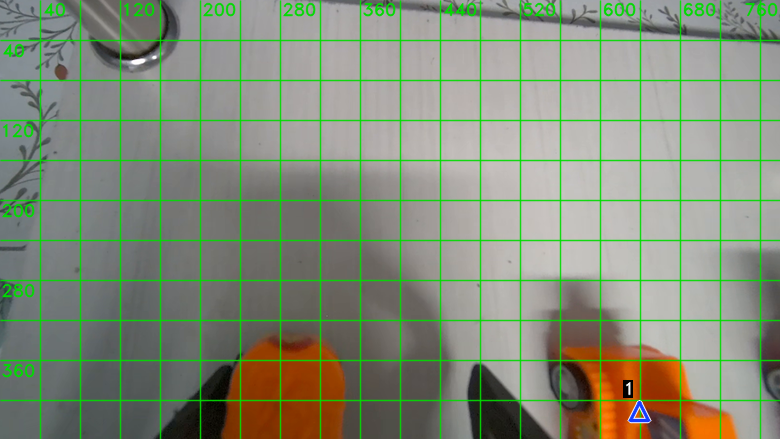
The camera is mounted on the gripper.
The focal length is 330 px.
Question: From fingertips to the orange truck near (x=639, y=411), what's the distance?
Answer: 8 centimeters

